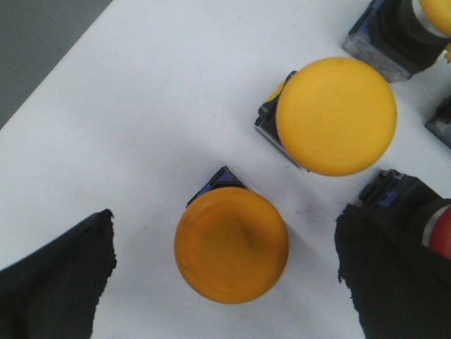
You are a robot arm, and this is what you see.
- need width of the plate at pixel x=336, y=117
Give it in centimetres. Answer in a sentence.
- I'd need a view that shows the plate, and this one doesn't.
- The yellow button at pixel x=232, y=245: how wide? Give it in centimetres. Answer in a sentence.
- The yellow button at pixel x=232, y=245 measures 3.8 cm across.
